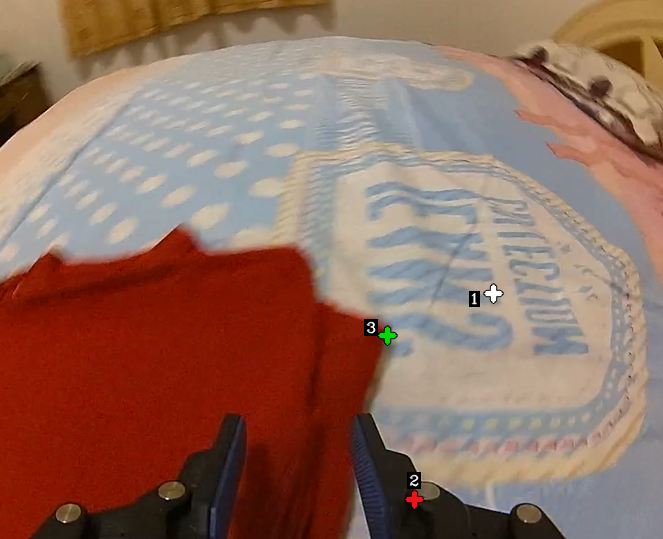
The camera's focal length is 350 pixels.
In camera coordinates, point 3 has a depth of 192 mm.
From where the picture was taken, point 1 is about 224 mm away.
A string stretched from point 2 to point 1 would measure 184 mm.
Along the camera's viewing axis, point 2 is 67 mm out.
